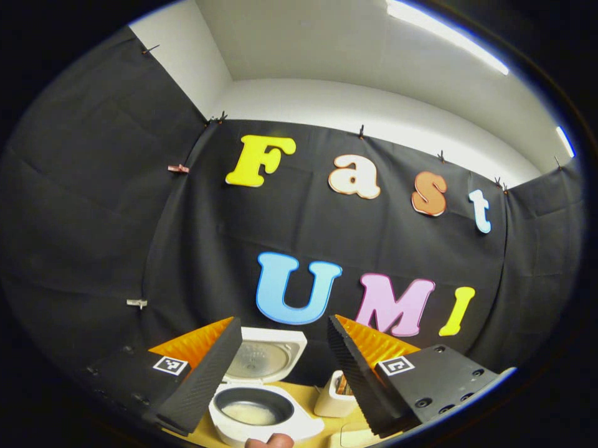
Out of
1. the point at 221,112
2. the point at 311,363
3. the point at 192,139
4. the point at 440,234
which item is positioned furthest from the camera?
the point at 221,112

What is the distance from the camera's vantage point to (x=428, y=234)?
76.2 cm

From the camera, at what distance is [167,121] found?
2.155 ft

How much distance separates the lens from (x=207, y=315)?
2.278 feet

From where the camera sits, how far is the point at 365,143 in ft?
3.017

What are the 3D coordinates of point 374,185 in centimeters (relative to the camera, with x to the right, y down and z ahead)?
(34.4, -20.0, 84.8)

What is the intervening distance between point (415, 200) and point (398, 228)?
7.08 inches

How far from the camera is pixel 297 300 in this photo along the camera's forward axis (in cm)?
72.0

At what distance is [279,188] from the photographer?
843mm

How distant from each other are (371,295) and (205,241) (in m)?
0.725

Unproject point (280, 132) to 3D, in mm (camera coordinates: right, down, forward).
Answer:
(-86, -538, 933)

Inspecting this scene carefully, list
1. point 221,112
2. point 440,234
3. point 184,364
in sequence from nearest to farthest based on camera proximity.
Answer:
point 184,364
point 440,234
point 221,112

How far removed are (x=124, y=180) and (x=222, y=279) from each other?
616 millimetres

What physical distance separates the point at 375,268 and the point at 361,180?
44.0 cm

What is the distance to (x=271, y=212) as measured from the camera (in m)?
0.813

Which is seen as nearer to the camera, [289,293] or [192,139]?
[289,293]

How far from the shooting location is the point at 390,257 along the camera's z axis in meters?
0.749

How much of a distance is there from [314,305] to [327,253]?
24.0 centimetres

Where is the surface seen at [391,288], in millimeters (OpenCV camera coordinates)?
(379, 291, 706)

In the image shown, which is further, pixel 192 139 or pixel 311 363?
pixel 192 139

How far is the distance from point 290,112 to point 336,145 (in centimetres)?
39.1

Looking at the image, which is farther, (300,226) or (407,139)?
(407,139)

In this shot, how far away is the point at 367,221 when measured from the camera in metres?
0.806
